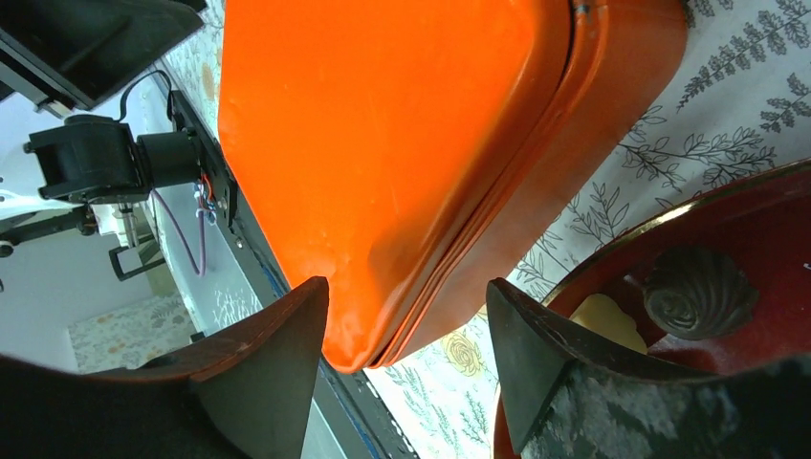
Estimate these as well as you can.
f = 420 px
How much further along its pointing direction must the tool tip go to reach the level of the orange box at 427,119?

approximately 2.1 centimetres

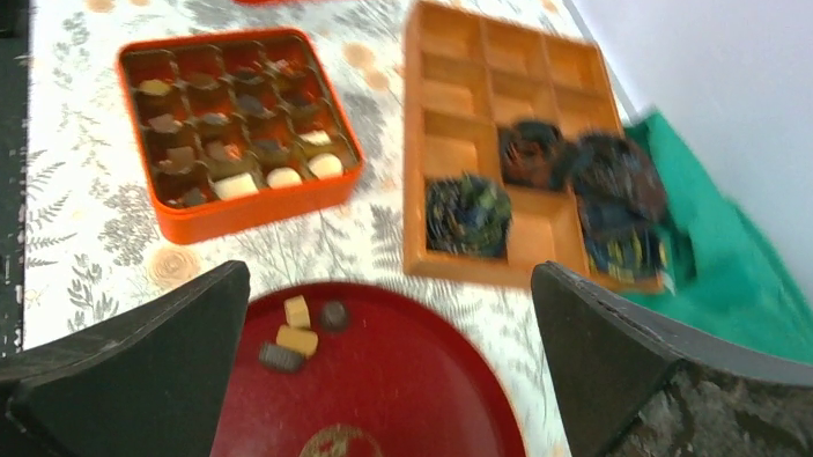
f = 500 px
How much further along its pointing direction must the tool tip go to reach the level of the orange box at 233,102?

approximately 30.1 centimetres

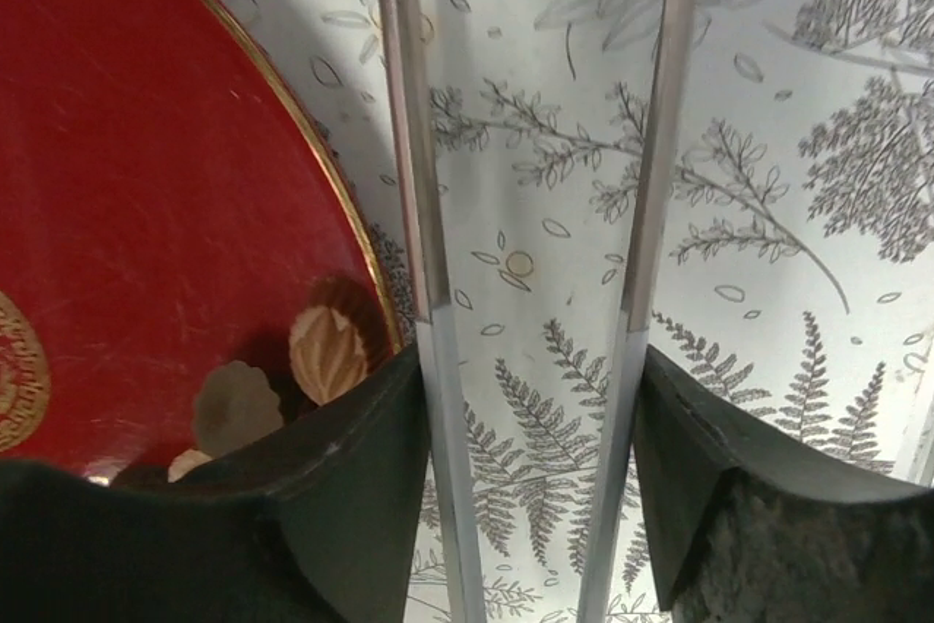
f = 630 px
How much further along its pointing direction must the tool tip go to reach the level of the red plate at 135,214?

approximately 4.0 centimetres

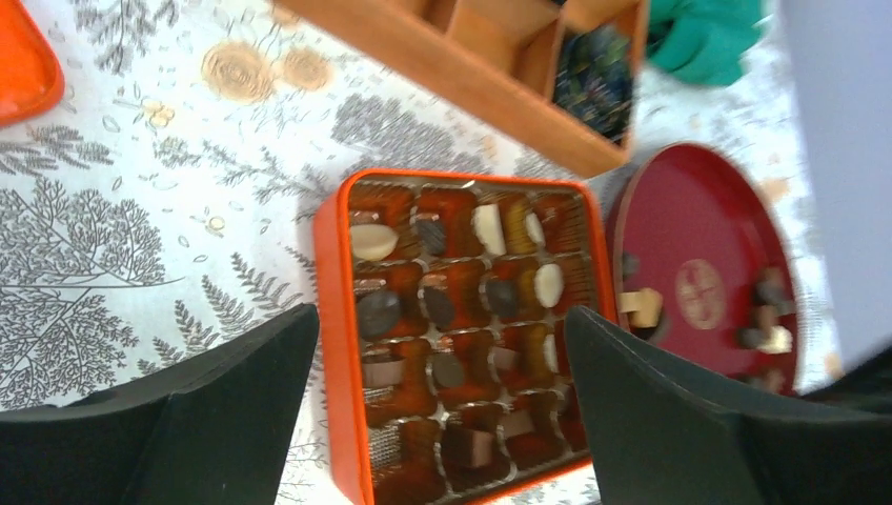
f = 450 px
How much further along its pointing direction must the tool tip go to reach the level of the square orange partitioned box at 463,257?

approximately 10.9 centimetres

